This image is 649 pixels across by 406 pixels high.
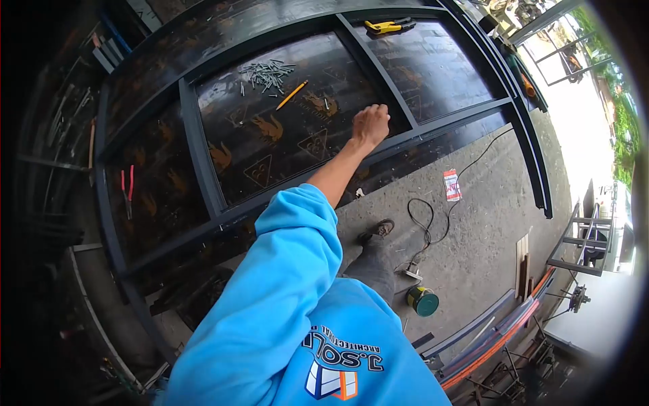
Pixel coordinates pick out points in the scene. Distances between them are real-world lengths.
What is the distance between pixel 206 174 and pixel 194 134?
0.137m

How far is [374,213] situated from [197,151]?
107.4 cm

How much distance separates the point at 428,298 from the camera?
1.069 meters

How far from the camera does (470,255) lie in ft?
4.350

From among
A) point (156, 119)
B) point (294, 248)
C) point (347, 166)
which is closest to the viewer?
point (294, 248)

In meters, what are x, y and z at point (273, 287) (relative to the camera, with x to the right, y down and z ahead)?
(-0.052, 0.077, 0.167)

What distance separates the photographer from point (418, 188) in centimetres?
132.4

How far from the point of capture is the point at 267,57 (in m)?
0.538

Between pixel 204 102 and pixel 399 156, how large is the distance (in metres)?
0.636

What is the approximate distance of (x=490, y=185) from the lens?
1.368 m

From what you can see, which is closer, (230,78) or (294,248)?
(294,248)

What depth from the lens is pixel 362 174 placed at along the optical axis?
0.552 m

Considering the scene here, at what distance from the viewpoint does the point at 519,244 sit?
1346 mm

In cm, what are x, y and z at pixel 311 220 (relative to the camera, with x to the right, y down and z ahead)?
(-2.3, 2.4, 24.5)

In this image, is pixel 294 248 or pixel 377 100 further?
pixel 377 100

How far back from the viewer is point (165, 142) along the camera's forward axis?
518 mm

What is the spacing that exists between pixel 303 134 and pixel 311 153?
59 mm

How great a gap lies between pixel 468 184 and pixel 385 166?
1.219 meters

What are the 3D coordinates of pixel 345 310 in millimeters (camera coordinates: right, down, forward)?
(22, 166, 281)

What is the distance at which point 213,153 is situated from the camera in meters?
0.527

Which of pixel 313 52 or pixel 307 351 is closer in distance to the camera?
pixel 307 351

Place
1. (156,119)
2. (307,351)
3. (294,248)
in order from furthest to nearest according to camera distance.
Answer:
(156,119) > (294,248) > (307,351)

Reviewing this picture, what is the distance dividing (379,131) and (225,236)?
48.1 cm
